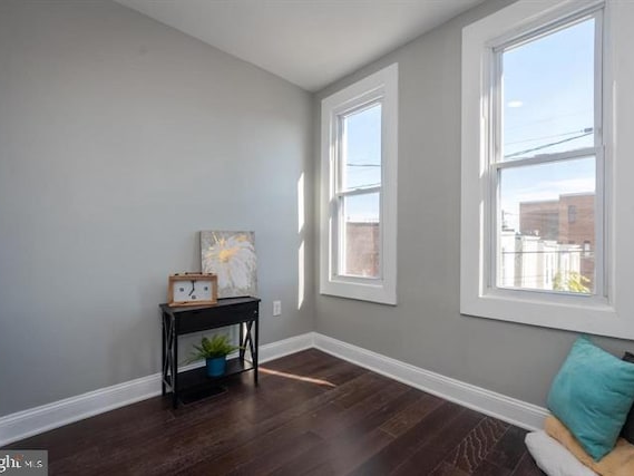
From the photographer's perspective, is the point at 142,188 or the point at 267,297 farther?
the point at 267,297

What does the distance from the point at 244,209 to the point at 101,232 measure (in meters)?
1.05

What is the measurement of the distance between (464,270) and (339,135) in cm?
180

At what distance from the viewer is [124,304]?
215cm

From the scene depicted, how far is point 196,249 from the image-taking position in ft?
8.14

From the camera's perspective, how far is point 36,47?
185 centimetres

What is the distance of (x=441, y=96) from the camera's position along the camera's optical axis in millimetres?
2233

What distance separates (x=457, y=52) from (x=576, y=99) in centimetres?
81

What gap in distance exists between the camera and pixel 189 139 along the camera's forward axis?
2.44 metres

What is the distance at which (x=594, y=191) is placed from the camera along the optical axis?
5.45 ft

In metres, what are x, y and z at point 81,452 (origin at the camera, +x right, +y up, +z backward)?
(-1.21, -1.10, -1.66)

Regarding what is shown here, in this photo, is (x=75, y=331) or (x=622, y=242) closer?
(x=622, y=242)

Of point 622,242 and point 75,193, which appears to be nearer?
point 622,242

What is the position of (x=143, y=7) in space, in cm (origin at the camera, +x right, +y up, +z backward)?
(-117, 155, -216)

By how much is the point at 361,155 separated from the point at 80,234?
2.25 m

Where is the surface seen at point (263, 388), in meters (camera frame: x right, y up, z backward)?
(-0.39, -1.12, -2.36)

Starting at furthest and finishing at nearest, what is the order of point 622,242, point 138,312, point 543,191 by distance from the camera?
point 138,312 → point 543,191 → point 622,242

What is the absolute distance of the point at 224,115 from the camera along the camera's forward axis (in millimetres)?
2639

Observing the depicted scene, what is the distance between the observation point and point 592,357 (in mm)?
1479

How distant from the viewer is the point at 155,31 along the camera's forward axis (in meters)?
2.29

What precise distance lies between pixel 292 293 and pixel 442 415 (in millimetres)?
1647

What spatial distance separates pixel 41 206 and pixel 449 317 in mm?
2650

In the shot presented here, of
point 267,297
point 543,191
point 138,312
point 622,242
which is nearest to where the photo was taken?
point 622,242
